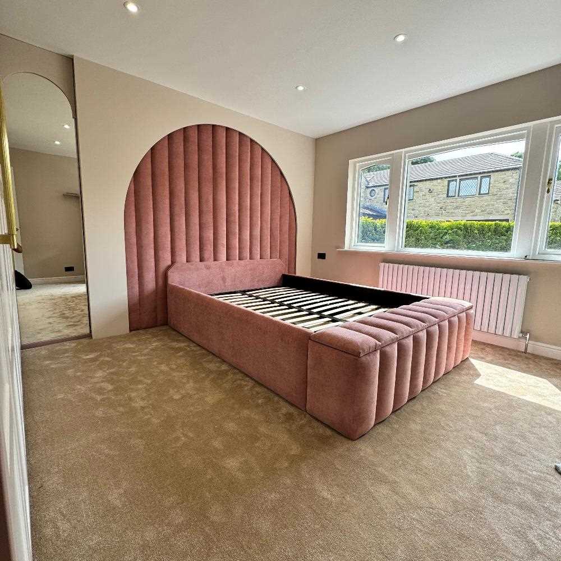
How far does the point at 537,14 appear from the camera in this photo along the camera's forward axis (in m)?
2.06

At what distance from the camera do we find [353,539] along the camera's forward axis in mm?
1098

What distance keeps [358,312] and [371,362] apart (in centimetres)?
133

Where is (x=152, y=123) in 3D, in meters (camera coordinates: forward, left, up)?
(3.18, 1.37, 1.68)

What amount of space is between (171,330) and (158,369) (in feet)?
3.35

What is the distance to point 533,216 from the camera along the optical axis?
2918 mm

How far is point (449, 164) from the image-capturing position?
139 inches

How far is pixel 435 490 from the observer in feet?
4.34

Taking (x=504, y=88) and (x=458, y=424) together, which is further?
(x=504, y=88)

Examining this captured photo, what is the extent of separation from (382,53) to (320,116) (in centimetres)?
144

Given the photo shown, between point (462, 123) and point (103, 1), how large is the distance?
11.2 feet

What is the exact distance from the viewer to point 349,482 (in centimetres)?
135

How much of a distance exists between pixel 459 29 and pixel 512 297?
2377 millimetres

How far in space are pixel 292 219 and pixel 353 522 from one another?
4.01m

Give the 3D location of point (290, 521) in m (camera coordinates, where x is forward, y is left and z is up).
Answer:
(1.16, -0.04, -0.94)

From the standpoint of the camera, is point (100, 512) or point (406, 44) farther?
point (406, 44)

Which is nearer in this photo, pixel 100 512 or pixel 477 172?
pixel 100 512

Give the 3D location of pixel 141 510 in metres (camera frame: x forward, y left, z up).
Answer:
(1.20, 0.56, -0.93)

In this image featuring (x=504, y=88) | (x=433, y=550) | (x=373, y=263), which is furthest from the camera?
(x=373, y=263)

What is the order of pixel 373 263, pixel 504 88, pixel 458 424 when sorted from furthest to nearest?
pixel 373 263 > pixel 504 88 > pixel 458 424

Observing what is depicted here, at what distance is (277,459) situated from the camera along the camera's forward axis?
4.86ft

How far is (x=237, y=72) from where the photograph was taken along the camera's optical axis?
2869 mm

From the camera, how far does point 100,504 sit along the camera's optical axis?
1.22 m
